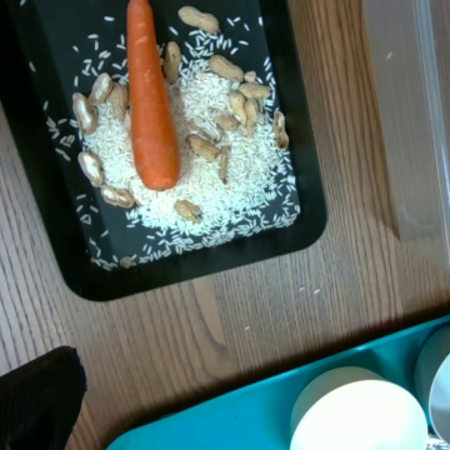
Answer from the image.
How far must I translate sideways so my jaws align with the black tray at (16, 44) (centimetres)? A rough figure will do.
17 cm left
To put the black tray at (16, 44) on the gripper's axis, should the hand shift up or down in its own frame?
up
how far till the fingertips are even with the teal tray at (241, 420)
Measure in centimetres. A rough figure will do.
~17 cm
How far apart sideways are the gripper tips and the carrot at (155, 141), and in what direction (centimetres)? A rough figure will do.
8 cm left
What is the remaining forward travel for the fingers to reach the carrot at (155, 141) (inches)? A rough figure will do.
~8 in
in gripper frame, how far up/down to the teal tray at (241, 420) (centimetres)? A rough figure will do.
24 cm down
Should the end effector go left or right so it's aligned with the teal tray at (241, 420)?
left
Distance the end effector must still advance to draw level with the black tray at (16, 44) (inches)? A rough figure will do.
~9 in
